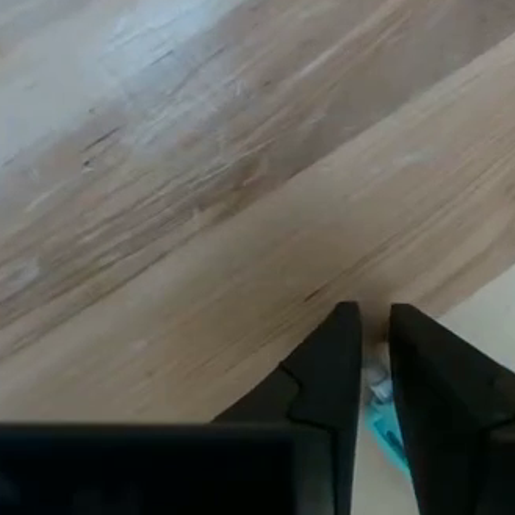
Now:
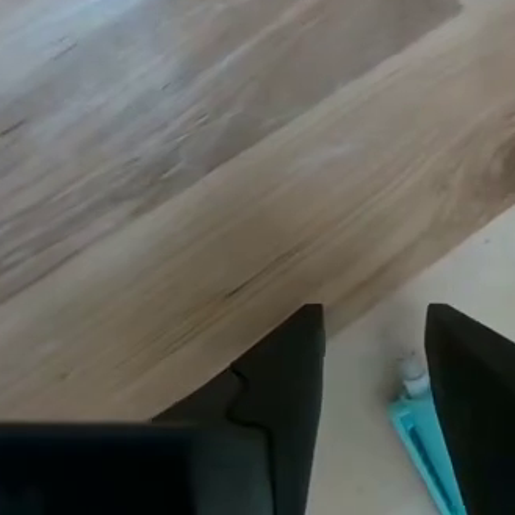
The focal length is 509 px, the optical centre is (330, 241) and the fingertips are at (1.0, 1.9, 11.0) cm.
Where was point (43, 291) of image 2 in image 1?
[133, 292]
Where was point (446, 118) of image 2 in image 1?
out of view
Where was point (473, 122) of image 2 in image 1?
out of view
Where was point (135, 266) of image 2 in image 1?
[219, 269]
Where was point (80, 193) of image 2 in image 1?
[169, 197]
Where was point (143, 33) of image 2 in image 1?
[231, 41]
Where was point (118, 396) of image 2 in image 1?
[199, 395]
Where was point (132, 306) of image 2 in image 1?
[215, 307]
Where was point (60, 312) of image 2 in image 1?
[149, 312]
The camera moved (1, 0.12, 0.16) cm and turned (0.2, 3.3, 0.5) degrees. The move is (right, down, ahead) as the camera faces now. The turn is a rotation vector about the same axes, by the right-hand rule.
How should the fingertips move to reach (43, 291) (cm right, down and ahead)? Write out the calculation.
Same point in image 1: (133, 292)
Lens distortion: small
With the camera's turn undone = (133, 292) rotated by (-0.2, -3.3, -0.5) degrees = (99, 297)
Parallax in x = 99 − 43 = 56 px
Pixels from centre = 99 − 330 = -231 px
Depth = (focal length × move right − pixels from centre × move ahead) ÷ parallax = (509 × 1 − (-231) × 0.16) ÷ 56 = (509 − (-36.96)) ÷ 56 = 545.96 ÷ 56 = 9.7 cm
Right of the camera = (x − centre x) × depth ÷ focal length = (43 − 330) × 9.7 ÷ 509 = -5.5 cm
Down from the camera = (y − centre y) × depth ÷ focal length = (291 − 241) × 9.7 ÷ 509 = 1.0 cm
From the fingertips = (right, down, depth) − fingertips = (-5.5, 1.0, 9.7) − (1.0, 1.9, 11.0) = (-6.5, -0.9, -1.3) cm
Between the fingers? no
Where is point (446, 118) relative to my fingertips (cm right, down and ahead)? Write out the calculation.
Same point in image 1: out of view, so can't triangulate
Estimated depth ≈ 11.1 cm
Right of the camera = (x − centre x) × depth ÷ focal length = (446 − 330) × 11.1 ÷ 509 = 2.5 cm
Down from the camera = (y − centre y) × depth ÷ focal length = (118 − 241) × 11.1 ÷ 509 = -2.7 cm
From the fingertips = (right, down, depth) − fingertips = (2.5, -2.7, 11.1) − (1.0, 1.9, 11.0) = (1.5, -4.6, 0.1) cm
Between the fingers? no
